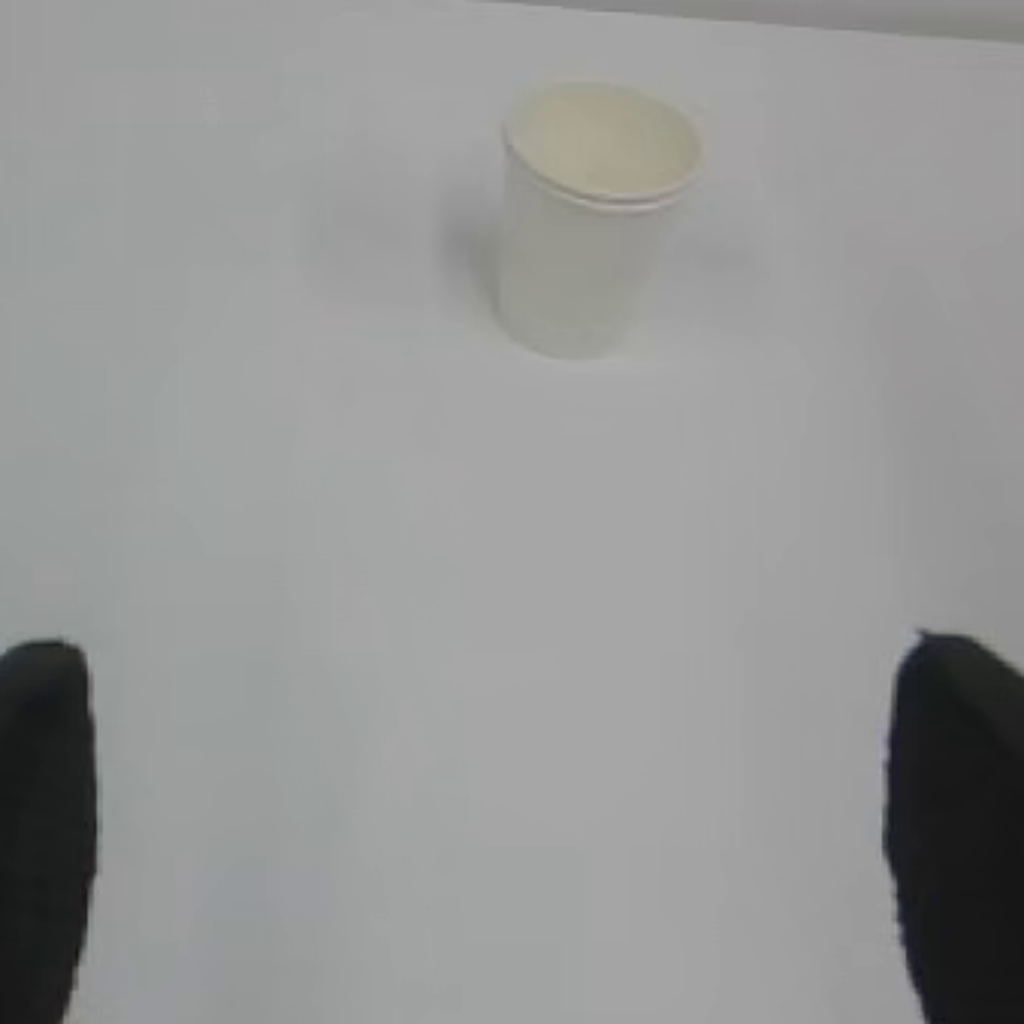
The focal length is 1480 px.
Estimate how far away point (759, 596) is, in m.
0.491
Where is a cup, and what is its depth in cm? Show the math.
Pixel: (602, 155)
Endpoints: (516, 338), (626, 90)
Apparent span = √((626 - 516)² + (338 - 90)²) = 271 px
Actual span ≈ 10.2 cm
Depth = focal length × actual span / apparent span = 1480 × 10.2 / 271 = 55.7 cm
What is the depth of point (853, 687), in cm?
46.7
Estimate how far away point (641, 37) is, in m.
0.742
